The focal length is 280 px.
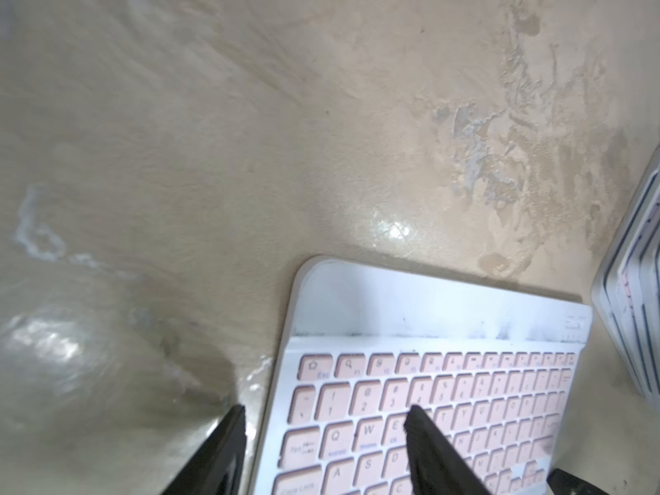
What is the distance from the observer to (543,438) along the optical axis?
21.4 cm

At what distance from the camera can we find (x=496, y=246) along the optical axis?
0.153 meters

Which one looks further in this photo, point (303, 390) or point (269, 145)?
point (303, 390)

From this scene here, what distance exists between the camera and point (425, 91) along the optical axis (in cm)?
11.2

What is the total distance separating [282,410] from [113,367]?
5.8cm

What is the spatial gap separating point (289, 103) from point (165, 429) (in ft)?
0.357

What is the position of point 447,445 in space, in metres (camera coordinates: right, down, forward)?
(0.031, 0.049, 0.074)

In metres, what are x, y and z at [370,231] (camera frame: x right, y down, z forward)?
(0.016, -0.007, 0.113)

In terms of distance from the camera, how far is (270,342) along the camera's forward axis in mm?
103

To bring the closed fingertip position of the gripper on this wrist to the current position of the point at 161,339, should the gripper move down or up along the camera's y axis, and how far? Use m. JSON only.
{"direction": "up", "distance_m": 0.021}

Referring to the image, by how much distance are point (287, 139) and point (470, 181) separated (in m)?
0.093

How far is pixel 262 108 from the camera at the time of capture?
0.282 ft

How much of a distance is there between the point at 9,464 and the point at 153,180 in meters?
0.084

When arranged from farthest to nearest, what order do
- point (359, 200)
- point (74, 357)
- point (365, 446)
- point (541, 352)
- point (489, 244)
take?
point (541, 352), point (489, 244), point (365, 446), point (359, 200), point (74, 357)

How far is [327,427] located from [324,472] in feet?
0.066

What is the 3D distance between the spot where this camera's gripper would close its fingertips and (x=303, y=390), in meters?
0.019

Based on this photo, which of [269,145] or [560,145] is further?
[560,145]

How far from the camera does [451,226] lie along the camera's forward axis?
13.4cm

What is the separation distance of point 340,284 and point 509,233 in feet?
0.360

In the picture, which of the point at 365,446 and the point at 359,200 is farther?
the point at 365,446

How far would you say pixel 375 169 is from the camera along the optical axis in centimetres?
10.9

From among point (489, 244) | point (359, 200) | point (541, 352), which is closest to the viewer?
point (359, 200)

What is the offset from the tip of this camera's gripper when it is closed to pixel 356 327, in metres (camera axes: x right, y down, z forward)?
(0.011, -0.017, 0.021)

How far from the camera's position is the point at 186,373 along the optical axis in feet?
0.300

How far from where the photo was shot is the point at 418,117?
113 mm

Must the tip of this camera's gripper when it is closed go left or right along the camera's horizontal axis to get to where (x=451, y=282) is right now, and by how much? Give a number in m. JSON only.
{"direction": "right", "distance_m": 0.061}

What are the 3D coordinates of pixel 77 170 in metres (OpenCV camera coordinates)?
(-0.065, -0.019, 0.070)
